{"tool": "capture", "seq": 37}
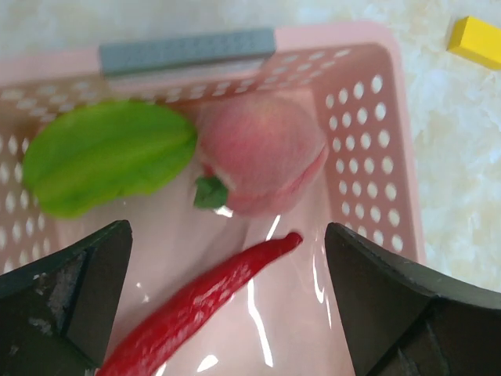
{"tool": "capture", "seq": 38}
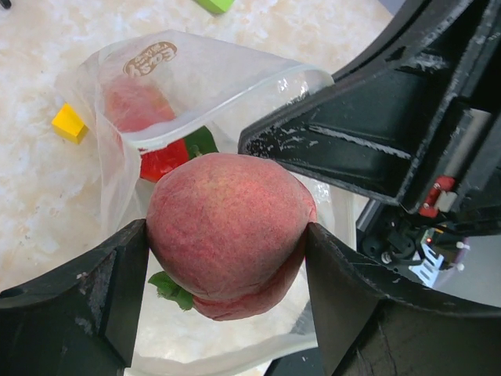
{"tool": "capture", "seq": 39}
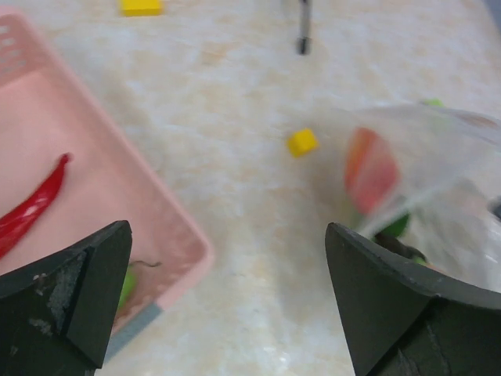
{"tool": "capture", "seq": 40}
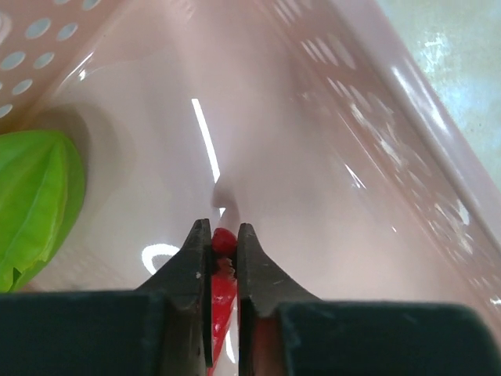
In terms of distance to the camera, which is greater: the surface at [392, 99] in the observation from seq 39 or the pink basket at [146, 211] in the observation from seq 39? The surface at [392, 99] in the observation from seq 39.
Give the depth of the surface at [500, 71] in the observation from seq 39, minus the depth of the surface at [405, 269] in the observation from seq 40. 433 mm.
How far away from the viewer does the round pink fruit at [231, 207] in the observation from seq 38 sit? 123 mm.
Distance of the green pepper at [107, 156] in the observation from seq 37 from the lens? 173 mm.
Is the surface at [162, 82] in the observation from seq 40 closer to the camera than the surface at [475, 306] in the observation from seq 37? No.
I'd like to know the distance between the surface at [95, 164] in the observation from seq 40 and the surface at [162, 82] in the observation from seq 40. 52 mm.
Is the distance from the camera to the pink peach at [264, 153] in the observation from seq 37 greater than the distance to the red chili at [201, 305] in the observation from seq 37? No.
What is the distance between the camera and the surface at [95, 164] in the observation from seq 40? 157 mm.
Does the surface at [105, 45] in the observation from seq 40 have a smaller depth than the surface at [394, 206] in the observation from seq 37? Yes.
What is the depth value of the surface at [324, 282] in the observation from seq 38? 112 mm.
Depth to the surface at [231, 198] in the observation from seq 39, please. 391 mm.
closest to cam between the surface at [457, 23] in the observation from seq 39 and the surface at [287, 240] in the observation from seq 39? The surface at [287, 240] in the observation from seq 39.
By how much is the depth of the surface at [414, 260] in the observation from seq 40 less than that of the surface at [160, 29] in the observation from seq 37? 53 mm.
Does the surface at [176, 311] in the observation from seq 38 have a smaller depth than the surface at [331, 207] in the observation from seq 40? No.
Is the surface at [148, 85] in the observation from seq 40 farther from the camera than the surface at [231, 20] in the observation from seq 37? No.
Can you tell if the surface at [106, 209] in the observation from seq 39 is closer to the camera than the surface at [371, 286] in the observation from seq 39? No.
